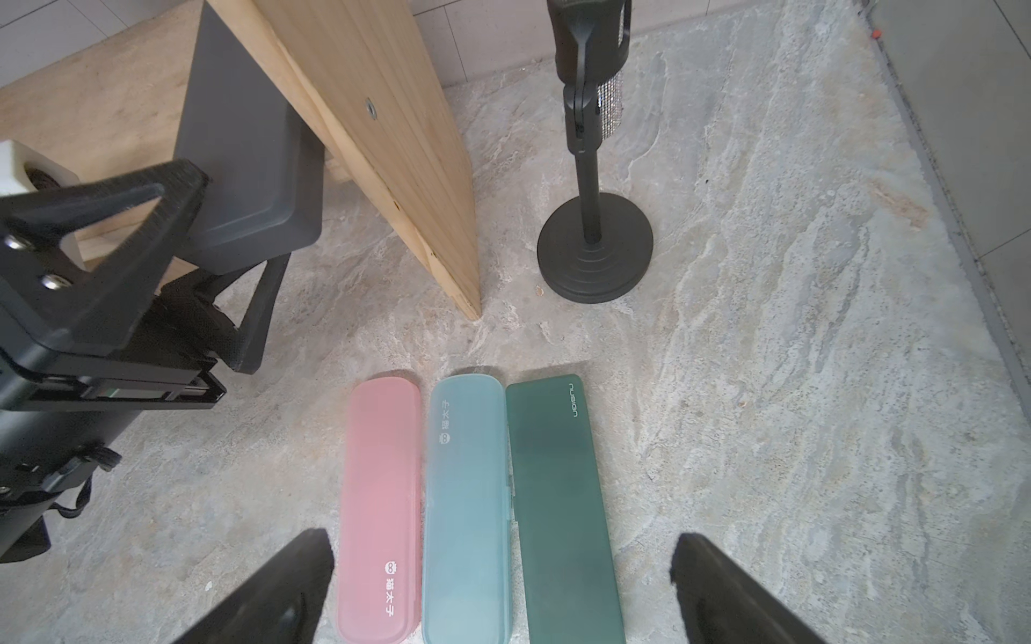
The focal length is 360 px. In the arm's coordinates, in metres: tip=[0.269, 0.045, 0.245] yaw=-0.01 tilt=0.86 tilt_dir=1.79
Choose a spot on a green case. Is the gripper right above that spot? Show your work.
Green case: pixel (574, 611)
Spot straight below the gripper: (571, 509)
Offset right in the image ≈ -0.002 m
Offset up in the image ≈ -0.067 m
Image right, in the arm's axes = (cos(yaw), sin(yaw)) = (cos(-0.01), sin(-0.01)) = (1.000, -0.010)
Image up, in the arm's axes = (-sin(yaw), cos(yaw)) = (0.010, 1.000)
Move = offset right × image right + offset up × image up = -0.002 × (1.000, -0.010) + (-0.067) × (0.010, 1.000) = (-0.003, -0.067) m
New position = tip + move = (0.269, 0.045) + (-0.003, -0.067) = (0.266, -0.022) m
Distance to move = √((-0.003)² + (-0.067)²) = 0.067 m
Lined up (within 0.02 m)? 0.067 ≥ 0.02, so no
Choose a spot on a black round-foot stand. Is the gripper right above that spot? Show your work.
Black round-foot stand: pixel (588, 271)
Spot straight below the gripper: (571, 509)
Offset right in the image ≈ 0.029 m
Offset up in the image ≈ 0.196 m
Image right, in the arm's axes = (cos(yaw), sin(yaw)) = (cos(-0.01), sin(-0.01)) = (1.000, -0.010)
Image up, in the arm's axes = (-sin(yaw), cos(yaw)) = (0.010, 1.000)
Move = offset right × image right + offset up × image up = 0.029 × (1.000, -0.010) + 0.196 × (0.010, 1.000) = (0.031, 0.196) m
New position = tip + move = (0.269, 0.045) + (0.031, 0.196) = (0.300, 0.241) m
Distance to move = √(0.031² + 0.196²) = 0.198 m
Lined up (within 0.02 m)? 0.198 ≥ 0.02, so no
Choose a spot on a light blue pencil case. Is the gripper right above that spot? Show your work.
Light blue pencil case: pixel (467, 555)
Spot straight below the gripper: (571, 509)
Offset right in the image ≈ -0.091 m
Offset up in the image ≈ -0.036 m
Image right, in the arm's axes = (cos(yaw), sin(yaw)) = (cos(-0.01), sin(-0.01)) = (1.000, -0.010)
Image up, in the arm's axes = (-sin(yaw), cos(yaw)) = (0.010, 1.000)
Move = offset right × image right + offset up × image up = -0.091 × (1.000, -0.010) + (-0.036) × (0.010, 1.000) = (-0.091, -0.035) m
New position = tip + move = (0.269, 0.045) + (-0.091, -0.035) = (0.178, 0.010) m
Distance to move = √((-0.091)² + (-0.035)²) = 0.097 m
Lined up (within 0.02 m)? 0.097 ≥ 0.02, so no
